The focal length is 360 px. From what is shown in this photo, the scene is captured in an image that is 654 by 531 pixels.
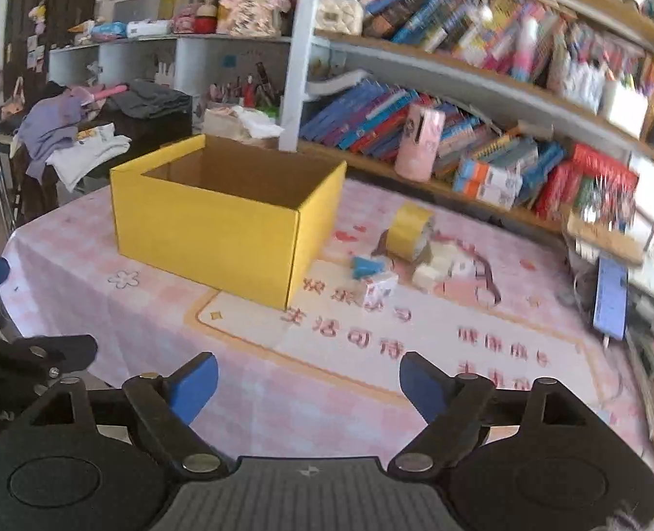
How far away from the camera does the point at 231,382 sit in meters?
0.326

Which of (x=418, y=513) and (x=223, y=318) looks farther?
(x=223, y=318)

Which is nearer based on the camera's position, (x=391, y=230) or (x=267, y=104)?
(x=391, y=230)

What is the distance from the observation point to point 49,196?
0.839m

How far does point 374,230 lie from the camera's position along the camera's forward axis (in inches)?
23.90

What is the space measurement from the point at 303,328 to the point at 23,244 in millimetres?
438

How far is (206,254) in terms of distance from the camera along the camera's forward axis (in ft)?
1.246

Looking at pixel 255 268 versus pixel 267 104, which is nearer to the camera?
pixel 255 268

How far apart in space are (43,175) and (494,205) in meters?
1.077

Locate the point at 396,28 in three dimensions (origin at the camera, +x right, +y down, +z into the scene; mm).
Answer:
(170, -557, 709)

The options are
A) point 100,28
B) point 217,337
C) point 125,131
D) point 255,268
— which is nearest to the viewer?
point 217,337

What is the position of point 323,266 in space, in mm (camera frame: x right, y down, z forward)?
(-5, 1, 486)

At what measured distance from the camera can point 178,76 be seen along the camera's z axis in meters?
0.909

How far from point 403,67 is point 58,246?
93.1 centimetres

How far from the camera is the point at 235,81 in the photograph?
1075mm

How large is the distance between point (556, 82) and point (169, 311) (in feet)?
2.731

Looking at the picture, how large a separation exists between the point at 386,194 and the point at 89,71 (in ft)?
4.158

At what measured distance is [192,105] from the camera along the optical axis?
989 mm

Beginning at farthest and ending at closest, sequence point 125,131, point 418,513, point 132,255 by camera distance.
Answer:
point 125,131 > point 132,255 > point 418,513

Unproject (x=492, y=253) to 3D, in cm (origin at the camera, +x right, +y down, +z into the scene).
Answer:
(31.2, -2.4, 63.0)

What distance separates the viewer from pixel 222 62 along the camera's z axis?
1.068 metres

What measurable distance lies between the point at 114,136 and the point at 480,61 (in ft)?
2.932

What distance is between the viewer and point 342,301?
1.404 ft
